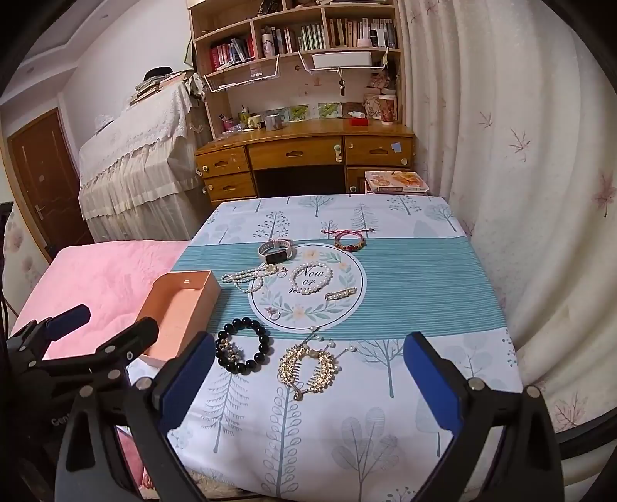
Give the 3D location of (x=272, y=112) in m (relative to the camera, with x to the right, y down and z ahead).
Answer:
(-0.260, -1.064, 1.378)

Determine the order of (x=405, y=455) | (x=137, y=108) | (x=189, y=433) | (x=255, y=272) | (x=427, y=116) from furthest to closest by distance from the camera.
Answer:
(x=137, y=108), (x=427, y=116), (x=255, y=272), (x=189, y=433), (x=405, y=455)

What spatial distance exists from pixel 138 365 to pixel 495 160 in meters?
0.793

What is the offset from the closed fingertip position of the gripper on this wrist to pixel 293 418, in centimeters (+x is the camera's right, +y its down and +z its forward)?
(-2.1, 14.7, 11.4)

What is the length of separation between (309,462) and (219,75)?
177.6 centimetres

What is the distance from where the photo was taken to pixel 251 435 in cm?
22.8

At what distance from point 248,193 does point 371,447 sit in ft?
4.287

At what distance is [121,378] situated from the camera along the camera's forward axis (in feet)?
0.235

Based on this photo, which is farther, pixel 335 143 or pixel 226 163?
pixel 226 163

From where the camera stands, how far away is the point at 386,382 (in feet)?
0.854

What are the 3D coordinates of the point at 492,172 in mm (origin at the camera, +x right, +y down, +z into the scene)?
(390, -199, 361)

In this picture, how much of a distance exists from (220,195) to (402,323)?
51.06 inches

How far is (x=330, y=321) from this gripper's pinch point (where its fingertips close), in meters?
0.219

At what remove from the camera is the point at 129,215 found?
1.339m

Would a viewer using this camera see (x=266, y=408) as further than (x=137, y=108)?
No

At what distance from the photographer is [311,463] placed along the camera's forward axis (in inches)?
7.77

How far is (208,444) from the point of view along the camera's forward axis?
0.711 ft

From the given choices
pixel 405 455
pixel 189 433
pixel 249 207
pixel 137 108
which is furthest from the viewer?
pixel 137 108

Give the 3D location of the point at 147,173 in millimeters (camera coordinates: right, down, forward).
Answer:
(-1010, -575, 1138)

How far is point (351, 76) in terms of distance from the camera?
3.701ft

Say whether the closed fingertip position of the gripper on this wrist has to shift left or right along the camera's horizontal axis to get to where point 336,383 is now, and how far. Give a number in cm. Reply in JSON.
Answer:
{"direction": "right", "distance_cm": 3.3}

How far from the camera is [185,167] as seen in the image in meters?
1.196

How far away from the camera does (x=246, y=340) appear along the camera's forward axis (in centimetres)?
33.3

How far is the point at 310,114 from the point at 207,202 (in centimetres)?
91.4

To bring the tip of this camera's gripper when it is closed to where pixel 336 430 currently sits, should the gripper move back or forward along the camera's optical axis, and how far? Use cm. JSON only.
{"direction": "forward", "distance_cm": 9.6}

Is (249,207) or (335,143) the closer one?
(249,207)

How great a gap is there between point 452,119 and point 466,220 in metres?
0.347
